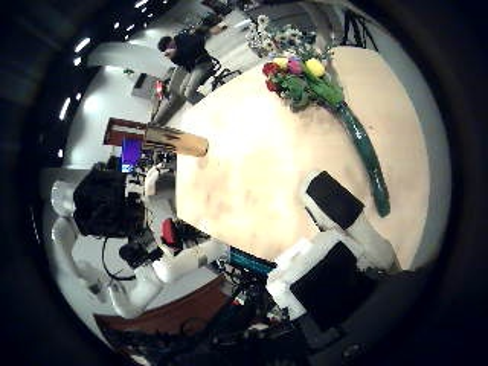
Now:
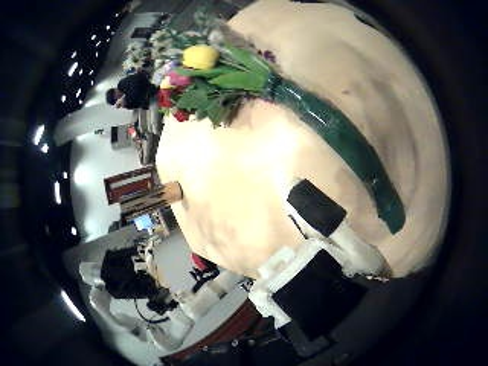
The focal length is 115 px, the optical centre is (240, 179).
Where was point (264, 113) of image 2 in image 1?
[323, 117]
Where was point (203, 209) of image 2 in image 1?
[227, 170]
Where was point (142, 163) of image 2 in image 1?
[152, 120]
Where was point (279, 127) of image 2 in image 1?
[330, 128]
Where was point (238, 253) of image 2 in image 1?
[245, 220]
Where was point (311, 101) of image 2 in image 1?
[356, 122]
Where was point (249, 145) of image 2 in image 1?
[305, 131]
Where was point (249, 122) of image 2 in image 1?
[311, 117]
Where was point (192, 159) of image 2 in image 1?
[242, 124]
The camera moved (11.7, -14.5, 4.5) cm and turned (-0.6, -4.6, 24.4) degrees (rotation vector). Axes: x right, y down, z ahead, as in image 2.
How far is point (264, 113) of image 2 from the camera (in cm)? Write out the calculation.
In image 1: (323, 117)
Lens distortion: too large to triangulate
Estimated depth: about 18.9 cm
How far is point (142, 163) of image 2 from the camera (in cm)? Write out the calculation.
In image 1: (152, 120)
Lens distortion: too large to triangulate
Estimated depth: about 404.1 cm
